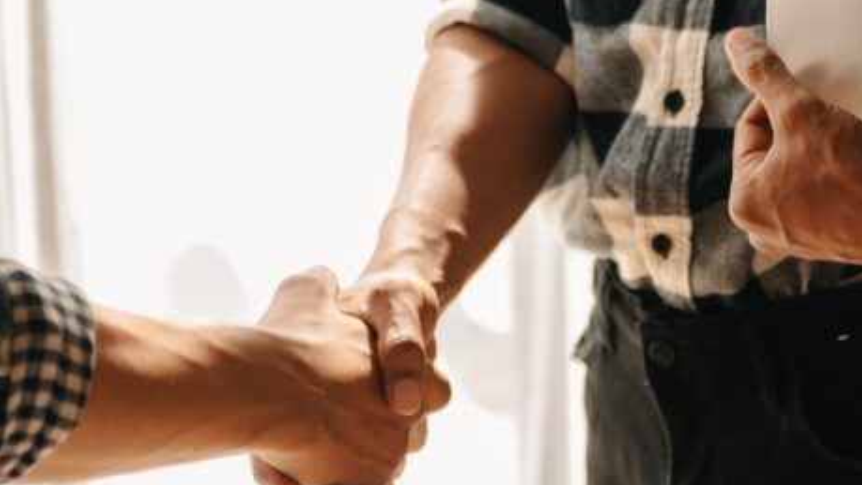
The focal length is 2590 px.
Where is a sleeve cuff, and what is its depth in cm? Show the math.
Location: (34, 371)
Endpoints: (15, 478), (51, 277)
Size in the image = √((51 - 15)² + (478 - 277)²) = 204 px
Physical size ≈ 12.1 cm
Distance = focal length × physical size / size in the image = 2590 × 12.1 / 204 = 153.6 cm
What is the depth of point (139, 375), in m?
1.594
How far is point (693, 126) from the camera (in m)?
1.857
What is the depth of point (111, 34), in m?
2.501
